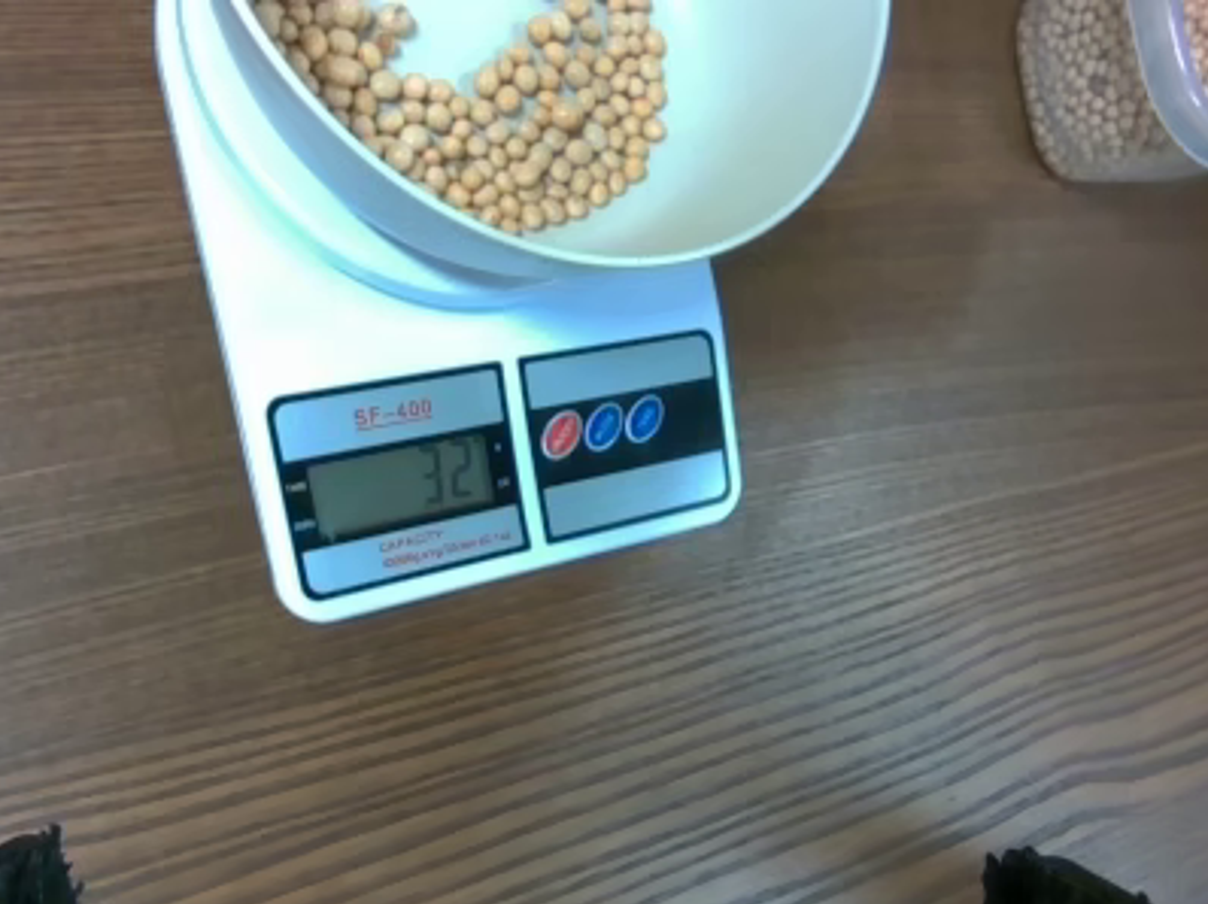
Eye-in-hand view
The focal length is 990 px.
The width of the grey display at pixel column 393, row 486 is 20 mm.
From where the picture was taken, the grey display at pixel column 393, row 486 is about 273 mm away.
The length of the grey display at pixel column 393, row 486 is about 51 mm.
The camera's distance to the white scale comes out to 282 mm.
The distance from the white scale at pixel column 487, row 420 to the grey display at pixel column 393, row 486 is 33 mm.
